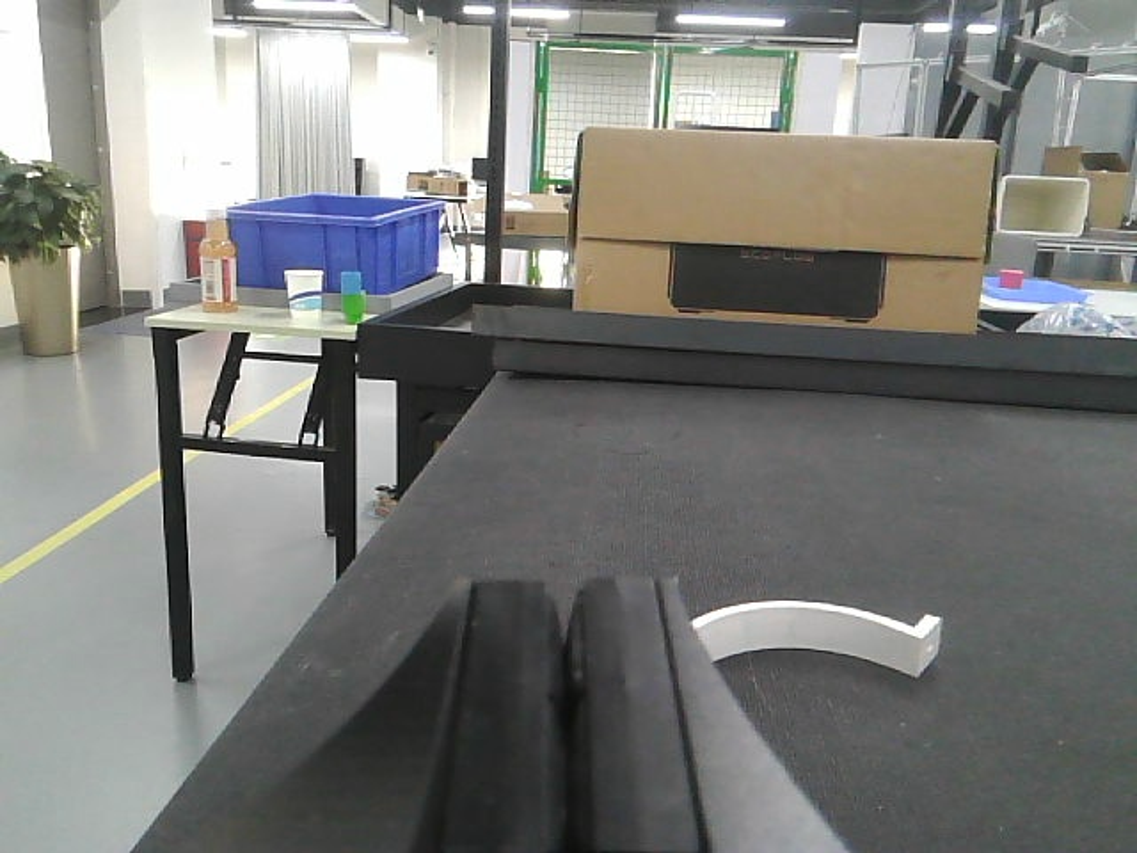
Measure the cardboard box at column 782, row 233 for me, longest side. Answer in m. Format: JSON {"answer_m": 0.50}
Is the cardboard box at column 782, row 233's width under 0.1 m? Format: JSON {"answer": false}
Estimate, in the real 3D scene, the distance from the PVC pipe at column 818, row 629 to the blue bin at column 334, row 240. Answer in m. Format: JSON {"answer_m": 1.57}
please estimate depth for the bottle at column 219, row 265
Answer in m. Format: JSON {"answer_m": 1.78}
